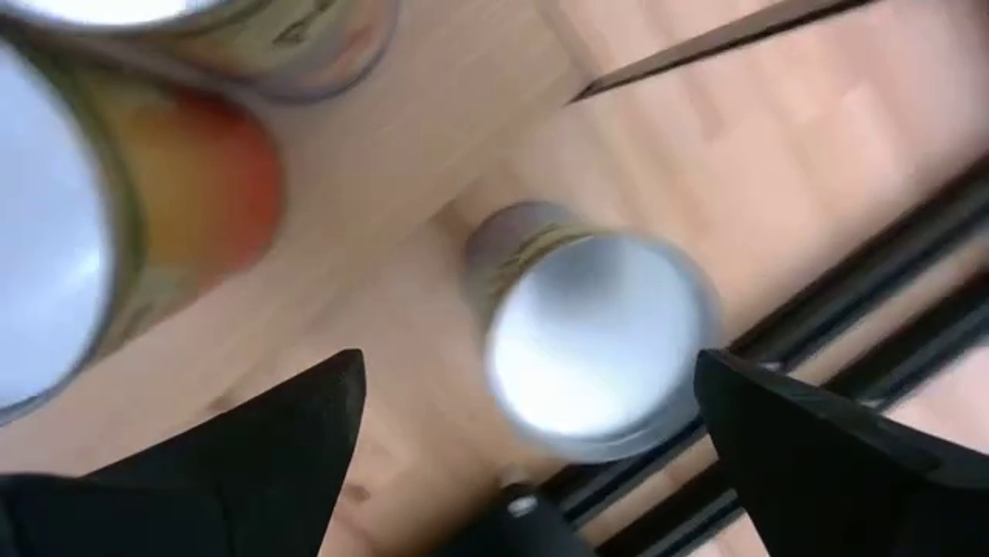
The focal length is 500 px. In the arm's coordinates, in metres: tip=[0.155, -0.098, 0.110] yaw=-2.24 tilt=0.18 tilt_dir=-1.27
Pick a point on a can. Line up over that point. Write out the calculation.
Can: pixel (595, 348)
Where the gripper would land: (521, 331)
Error right in the image ~ 0.021 m
Error up in the image ~ -0.007 m
Image right, in the arm's axes = (cos(yaw), sin(yaw)) = (cos(-2.24), sin(-2.24)) = (-0.620, -0.784)
Image up, in the arm's axes = (-sin(yaw), cos(yaw)) = (0.784, -0.620)
Move = error right * image right + error up * image up = 0.021 * (-0.620, -0.784) + (-0.007) * (0.784, -0.620) = (-0.019, -0.012) m
Target = tip + move = (0.155, -0.098) + (-0.019, -0.012) = (0.136, -0.110) m
Distance to move = sqrt((-0.019)**2 + (-0.012)**2) = 0.022 m
Already lined up (within 0.02 m)? 0.022 >= 0.02, so no
